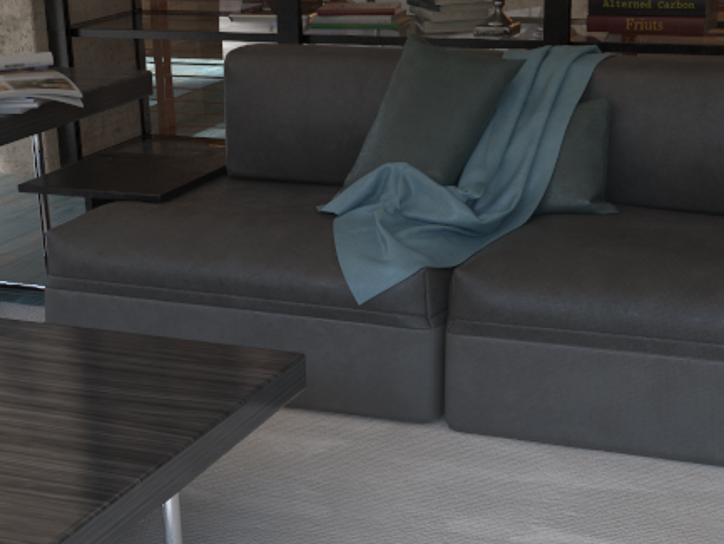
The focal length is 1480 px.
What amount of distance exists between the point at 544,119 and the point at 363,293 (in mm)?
610

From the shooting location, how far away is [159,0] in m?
6.07

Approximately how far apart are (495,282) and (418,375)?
0.27 meters

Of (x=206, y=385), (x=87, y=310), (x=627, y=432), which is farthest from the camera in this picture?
(x=87, y=310)

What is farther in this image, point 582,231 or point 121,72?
point 121,72

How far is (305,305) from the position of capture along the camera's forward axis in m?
3.20

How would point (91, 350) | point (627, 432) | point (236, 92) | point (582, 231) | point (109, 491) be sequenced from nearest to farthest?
point (109, 491)
point (91, 350)
point (627, 432)
point (582, 231)
point (236, 92)

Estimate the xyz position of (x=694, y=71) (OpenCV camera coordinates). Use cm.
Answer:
(74, -44, 336)

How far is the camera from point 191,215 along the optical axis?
3.43 metres

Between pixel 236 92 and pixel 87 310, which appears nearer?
pixel 87 310

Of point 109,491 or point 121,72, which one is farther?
point 121,72

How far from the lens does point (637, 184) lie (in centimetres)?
343

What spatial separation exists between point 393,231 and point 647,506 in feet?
2.80

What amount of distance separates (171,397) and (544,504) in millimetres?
758

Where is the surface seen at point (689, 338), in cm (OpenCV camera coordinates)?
(63, 13, 288)

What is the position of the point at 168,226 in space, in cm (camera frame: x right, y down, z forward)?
(-44, -10, 339)

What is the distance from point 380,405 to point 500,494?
1.46 ft

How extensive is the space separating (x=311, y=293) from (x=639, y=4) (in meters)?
2.27

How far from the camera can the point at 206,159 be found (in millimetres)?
3976

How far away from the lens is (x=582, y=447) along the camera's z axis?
9.90ft

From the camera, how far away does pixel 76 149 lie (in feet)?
18.6

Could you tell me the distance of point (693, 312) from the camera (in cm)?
287

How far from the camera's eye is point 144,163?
3.96 m
